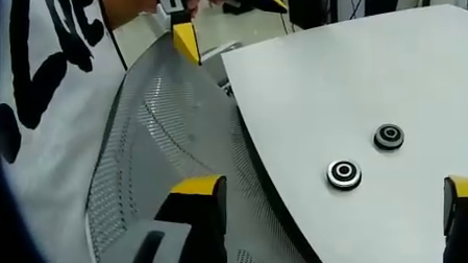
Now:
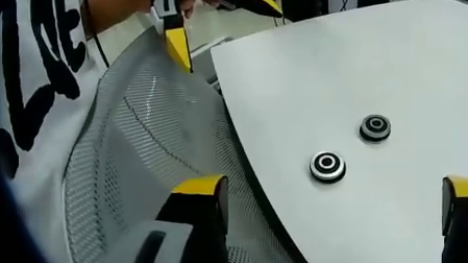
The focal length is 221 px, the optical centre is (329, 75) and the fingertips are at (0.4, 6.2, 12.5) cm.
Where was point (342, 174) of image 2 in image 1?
[358, 182]
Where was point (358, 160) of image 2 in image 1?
[372, 168]
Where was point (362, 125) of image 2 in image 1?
[376, 134]
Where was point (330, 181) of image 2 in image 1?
[347, 188]
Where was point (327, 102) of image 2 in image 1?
[341, 111]
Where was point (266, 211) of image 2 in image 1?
[281, 215]
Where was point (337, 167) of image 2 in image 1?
[353, 175]
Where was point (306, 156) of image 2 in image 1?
[323, 164]
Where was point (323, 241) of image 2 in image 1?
[340, 246]
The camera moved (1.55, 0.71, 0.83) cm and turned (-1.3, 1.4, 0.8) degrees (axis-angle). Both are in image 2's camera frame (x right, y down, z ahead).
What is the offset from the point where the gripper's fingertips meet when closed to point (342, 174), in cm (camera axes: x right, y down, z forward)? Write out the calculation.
Same point in image 1: (358, 182)
Lens distortion: too large to triangulate
Depth by eye ≈ 24.7 cm
Right of the camera ≈ 1.5 cm
Down from the camera ≈ 11.9 cm
Offset = (right, down, depth) - fingertips = (1.5, 11.9, 24.7) - (0.4, 6.2, 12.5) = (1.1, 5.7, 12.2) cm
Between the fingers? no
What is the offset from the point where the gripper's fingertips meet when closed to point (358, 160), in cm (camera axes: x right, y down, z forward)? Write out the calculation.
Same point in image 1: (372, 168)
Lens distortion: small
Without the rotation = (372, 168) rotated by (1.3, -1.4, -0.8) degrees = (367, 161)
Disparity in x = 367 - 358 = 9 px, too small to triangulate
Depth by eye ≈ 27.4 cm
Right of the camera ≈ 3.7 cm
Down from the camera ≈ 11.1 cm
Offset = (right, down, depth) - fingertips = (3.7, 11.1, 27.4) - (0.4, 6.2, 12.5) = (3.3, 4.9, 14.9) cm
Between the fingers? no
